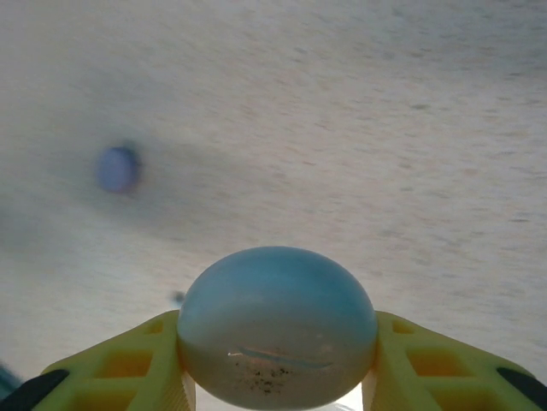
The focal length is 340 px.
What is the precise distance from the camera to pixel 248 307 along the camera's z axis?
6.8 cm

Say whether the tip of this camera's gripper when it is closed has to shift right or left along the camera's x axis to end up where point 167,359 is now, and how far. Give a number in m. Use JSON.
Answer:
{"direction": "left", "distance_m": 0.023}

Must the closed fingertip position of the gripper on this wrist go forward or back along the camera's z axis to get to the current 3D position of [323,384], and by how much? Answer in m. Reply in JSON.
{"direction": "back", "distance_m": 0.021}

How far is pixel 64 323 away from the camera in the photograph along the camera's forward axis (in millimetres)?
401

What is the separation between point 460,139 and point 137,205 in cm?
30.5

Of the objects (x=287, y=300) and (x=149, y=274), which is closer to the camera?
(x=287, y=300)

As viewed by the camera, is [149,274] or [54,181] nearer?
[149,274]

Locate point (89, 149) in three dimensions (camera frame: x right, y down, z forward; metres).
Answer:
(-0.214, -0.069, 0.383)

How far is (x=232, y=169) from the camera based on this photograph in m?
0.308

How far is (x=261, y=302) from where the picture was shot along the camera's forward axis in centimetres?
6.7

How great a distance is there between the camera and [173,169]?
0.335 m

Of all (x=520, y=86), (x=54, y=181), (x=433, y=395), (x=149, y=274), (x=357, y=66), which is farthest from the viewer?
(x=54, y=181)

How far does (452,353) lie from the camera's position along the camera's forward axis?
0.221ft

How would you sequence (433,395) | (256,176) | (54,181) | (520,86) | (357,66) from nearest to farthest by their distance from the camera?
(433,395), (520,86), (357,66), (256,176), (54,181)

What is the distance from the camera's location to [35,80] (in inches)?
16.62

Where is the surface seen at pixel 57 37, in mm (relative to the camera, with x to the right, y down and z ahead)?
(-265, -210, 405)

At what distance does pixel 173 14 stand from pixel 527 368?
420 millimetres

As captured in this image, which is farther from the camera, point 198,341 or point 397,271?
point 397,271

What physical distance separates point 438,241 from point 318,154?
11.3 centimetres

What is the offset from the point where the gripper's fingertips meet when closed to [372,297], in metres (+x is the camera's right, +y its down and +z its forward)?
(0.074, 0.034, 0.166)

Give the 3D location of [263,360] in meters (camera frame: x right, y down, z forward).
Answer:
(-0.002, 0.031, 0.070)

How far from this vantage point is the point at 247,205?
30.2 centimetres

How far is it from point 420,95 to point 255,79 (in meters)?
0.139

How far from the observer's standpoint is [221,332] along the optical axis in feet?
0.228

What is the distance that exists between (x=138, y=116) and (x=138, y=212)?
0.336 feet

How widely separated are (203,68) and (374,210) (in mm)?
208

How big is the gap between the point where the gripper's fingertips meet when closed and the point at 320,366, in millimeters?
25
